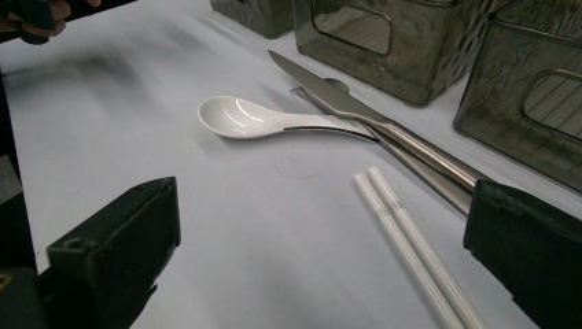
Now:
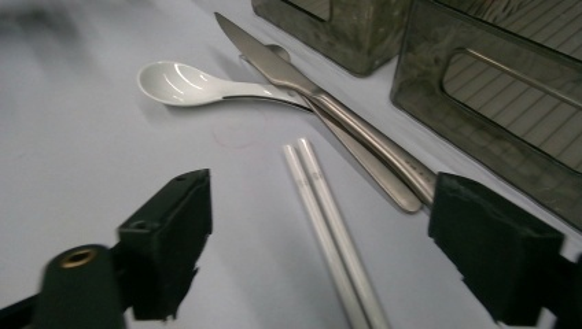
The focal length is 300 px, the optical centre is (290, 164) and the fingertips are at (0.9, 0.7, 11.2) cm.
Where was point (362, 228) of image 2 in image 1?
[458, 259]
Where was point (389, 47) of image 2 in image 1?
[446, 77]
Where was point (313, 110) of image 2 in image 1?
[379, 139]
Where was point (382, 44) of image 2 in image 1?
[440, 74]
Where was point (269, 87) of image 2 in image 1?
[331, 117]
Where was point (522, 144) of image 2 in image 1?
out of view
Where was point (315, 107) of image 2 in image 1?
[381, 136]
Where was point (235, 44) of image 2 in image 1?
[295, 78]
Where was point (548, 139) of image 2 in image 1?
out of view
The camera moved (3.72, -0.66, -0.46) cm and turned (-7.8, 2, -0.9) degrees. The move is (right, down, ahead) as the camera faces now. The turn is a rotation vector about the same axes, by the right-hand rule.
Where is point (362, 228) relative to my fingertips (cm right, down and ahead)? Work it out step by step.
Match in image 1: (458, 259)
Lens distortion: small
Corrected for the turn = (458, 259) rotated by (7.8, -2, 0.9) degrees = (438, 217)
Shift in x = 438 - 362 = 76 px
Pixels from centre = 438 - 290 = 148 px
Depth = (focal length × move right - pixels from centre × move ahead) / shift = (300 × 3.72 - 148 × (-0.46)) / 76 = (1116 - (-68.08)) / 76 = 1184.08 / 76 = 15.6 cm
Right of the camera = (x - centre x) × depth / focal length = (362 - 290) × 15.6 / 300 = 3.7 cm
Down from the camera = (y - centre y) × depth / focal length = (228 - 164) × 15.6 / 300 = 3.3 cm
Offset = (right, down, depth) - fingertips = (3.7, 3.3, 15.6) - (0.9, 0.7, 11.2) = (2.8, 2.6, 4.4) cm
Between the fingers? no
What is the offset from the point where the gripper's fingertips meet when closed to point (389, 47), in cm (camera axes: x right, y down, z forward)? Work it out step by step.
Match in image 1: (446, 77)
Lens distortion: small
Corrected for the turn = (446, 77) rotated by (7.8, -2, 0.9) degrees = (442, 35)
Shift in x = 442 - 389 = 53 px
Pixels from centre = 442 - 290 = 152 px
Depth = (focal length × move right - pixels from centre × move ahead) / shift = (300 × 3.72 - 152 × (-0.46)) / 53 = (1116 - (-69.92)) / 53 = 1185.92 / 53 = 22.4 cm
Right of the camera = (x - centre x) × depth / focal length = (389 - 290) × 22.4 / 300 = 7.4 cm
Down from the camera = (y - centre y) × depth / focal length = (47 - 164) × 22.4 / 300 = -8.7 cm
Offset = (right, down, depth) - fingertips = (7.4, -8.7, 22.4) - (0.9, 0.7, 11.2) = (6.5, -9.4, 11.2) cm
Between the fingers? no
